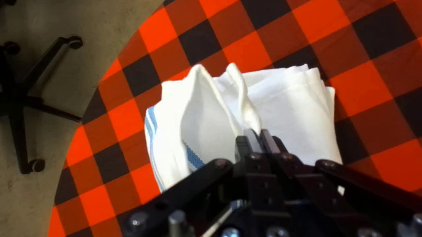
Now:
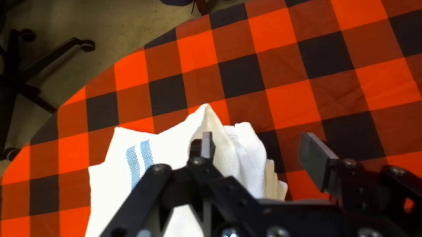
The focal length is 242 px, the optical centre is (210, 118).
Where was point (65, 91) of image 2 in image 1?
[67, 93]
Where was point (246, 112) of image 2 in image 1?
[279, 36]
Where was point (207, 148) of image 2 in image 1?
moved
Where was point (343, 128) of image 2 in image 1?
[374, 24]
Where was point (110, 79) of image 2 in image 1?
[139, 44]
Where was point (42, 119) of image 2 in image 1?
[55, 125]
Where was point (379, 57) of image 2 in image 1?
out of view
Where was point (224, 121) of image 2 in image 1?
[260, 51]
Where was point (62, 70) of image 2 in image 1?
[57, 74]
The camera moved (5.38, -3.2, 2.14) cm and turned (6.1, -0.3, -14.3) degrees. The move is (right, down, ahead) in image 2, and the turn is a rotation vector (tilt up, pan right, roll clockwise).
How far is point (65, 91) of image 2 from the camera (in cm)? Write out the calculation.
In image 1: (67, 93)
Lens distortion: small
Without the rotation = (67, 93) rotated by (-6.1, 0.3, 14.3) degrees = (78, 85)
Parallax in x = 78 - 65 = 13 px
Pixels from centre = 78 - 210 = -132 px
Depth = (focal length · move right - pixels from centre · move ahead) / parallax = (242 · 5.38 - (-132) · 2.14) / 13 = (1301.96 - (-282.48)) / 13 = 1584.44 / 13 = 121.9 cm
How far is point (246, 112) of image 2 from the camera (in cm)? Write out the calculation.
In image 1: (279, 36)
Lens distortion: small
Without the rotation = (279, 36) rotated by (-6.1, 0.3, 14.3) degrees = (293, 82)
Parallax in x = 293 - 246 = 47 px
Pixels from centre = 293 - 210 = 83 px
Depth = (focal length · move right - pixels from centre · move ahead) / parallax = (242 · 5.38 - 83 · 2.14) / 47 = (1301.96 - 177.62) / 47 = 1124.34 / 47 = 23.9 cm
